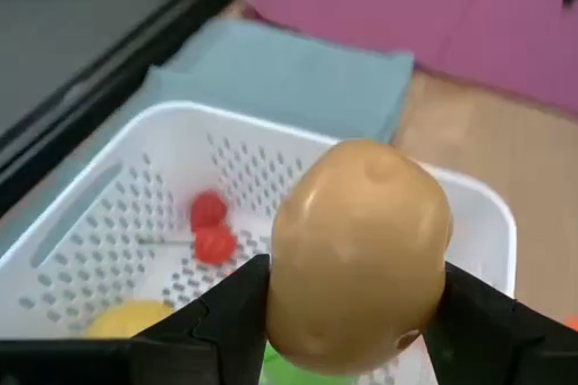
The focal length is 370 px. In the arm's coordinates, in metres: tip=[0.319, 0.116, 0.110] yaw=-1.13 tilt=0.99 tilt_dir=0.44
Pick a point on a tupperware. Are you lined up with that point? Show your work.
Tupperware: at (105, 198)
Spot straight below the gripper: (346, 271)
Offset right in the picture ~ -0.115 m
Offset up in the picture ~ 0.062 m
Picture right, in the arm's axes = (cos(yaw), sin(yaw)) = (cos(-1.13), sin(-1.13)) = (0.427, -0.904)
Picture up, in the arm's axes = (-sin(yaw), cos(yaw)) = (0.904, 0.427)
Move = offset right * picture right + offset up * picture up = -0.115 * (0.427, -0.904) + 0.062 * (0.904, 0.427) = (0.007, 0.130) m
Goal = tip + move = (0.319, 0.116) + (0.007, 0.130) = (0.326, 0.246) m
Length of the move = sqrt(0.007**2 + 0.130**2) = 0.130 m
Lined up (within 0.02 m)? 0.130 >= 0.02, so no
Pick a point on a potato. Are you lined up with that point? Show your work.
Potato: at (359, 270)
Spot straight below the gripper: (346, 271)
Offset right in the picture ~ -0.001 m
Offset up in the picture ~ -0.017 m
Picture right, in the arm's axes = (cos(yaw), sin(yaw)) = (cos(-1.13), sin(-1.13)) = (0.427, -0.904)
Picture up, in the arm's axes = (-sin(yaw), cos(yaw)) = (0.904, 0.427)
Move = offset right * picture right + offset up * picture up = -0.001 * (0.427, -0.904) + (-0.017) * (0.904, 0.427) = (-0.016, -0.006) m
Goal = tip + move = (0.319, 0.116) + (-0.016, -0.006) = (0.303, 0.110) m
Length of the move = sqrt((-0.016)**2 + (-0.006)**2) = 0.017 m
Lined up (within 0.02 m)? 0.017 < 0.02, so yes
